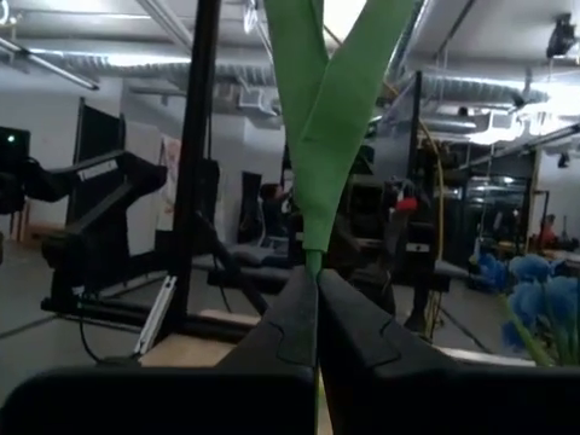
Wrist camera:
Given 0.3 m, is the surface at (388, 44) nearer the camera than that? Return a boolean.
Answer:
true
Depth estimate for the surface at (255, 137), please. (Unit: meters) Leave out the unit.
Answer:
5.484
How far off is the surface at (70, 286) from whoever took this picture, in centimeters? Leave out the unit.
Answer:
77.0
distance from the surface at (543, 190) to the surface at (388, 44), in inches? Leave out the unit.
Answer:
222.1
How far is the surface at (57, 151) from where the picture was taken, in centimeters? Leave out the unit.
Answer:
428.0
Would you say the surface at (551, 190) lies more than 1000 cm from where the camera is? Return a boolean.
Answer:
false
